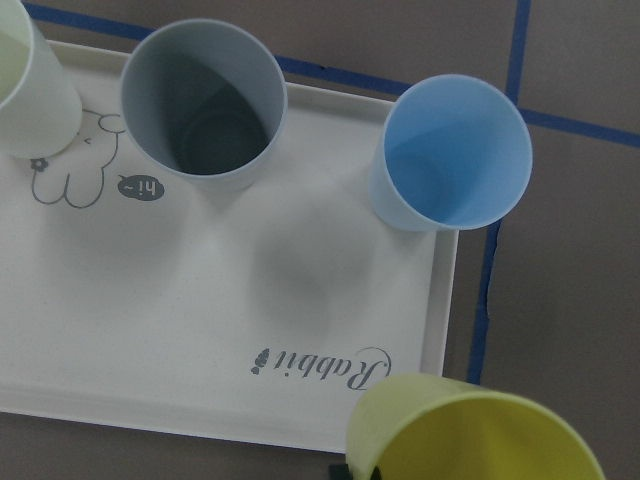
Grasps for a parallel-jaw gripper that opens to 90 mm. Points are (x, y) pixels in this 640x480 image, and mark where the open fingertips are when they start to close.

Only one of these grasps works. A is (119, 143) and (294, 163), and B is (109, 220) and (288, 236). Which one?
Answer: A

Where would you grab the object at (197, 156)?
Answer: [[151, 172], [289, 132]]

